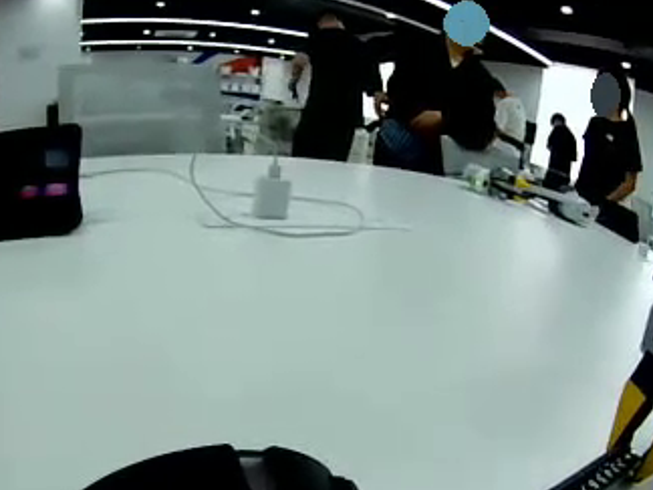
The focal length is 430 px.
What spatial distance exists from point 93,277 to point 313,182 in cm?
60.4

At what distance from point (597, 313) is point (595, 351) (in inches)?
5.59

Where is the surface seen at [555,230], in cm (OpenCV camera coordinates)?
(60.6, -6.7, 101.2)

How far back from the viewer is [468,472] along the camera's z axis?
0.199 metres

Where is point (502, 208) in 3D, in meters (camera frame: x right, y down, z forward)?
(0.490, -0.118, 1.113)

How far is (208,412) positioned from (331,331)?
0.419 feet

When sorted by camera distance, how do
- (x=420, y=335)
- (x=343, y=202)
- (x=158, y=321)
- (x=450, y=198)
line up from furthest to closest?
(x=450, y=198) → (x=343, y=202) → (x=420, y=335) → (x=158, y=321)

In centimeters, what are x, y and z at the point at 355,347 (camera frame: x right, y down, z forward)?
(2.2, 7.2, 29.8)

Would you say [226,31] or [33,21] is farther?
[226,31]

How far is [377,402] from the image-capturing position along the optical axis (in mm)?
243

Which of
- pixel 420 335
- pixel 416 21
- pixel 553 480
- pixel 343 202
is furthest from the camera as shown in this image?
pixel 416 21

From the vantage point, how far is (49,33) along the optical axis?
3.666 meters

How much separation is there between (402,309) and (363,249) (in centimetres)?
15.6

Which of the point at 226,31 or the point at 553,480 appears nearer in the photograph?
the point at 553,480

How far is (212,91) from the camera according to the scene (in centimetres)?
120.1

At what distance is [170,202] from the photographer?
1.953 ft

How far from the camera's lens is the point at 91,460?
0.511ft

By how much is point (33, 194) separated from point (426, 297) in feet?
1.448

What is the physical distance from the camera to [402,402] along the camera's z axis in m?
0.247

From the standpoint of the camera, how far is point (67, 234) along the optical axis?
42.1cm

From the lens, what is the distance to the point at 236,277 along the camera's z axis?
0.377 m

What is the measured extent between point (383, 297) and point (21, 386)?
12.08 inches

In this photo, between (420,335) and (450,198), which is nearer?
(420,335)
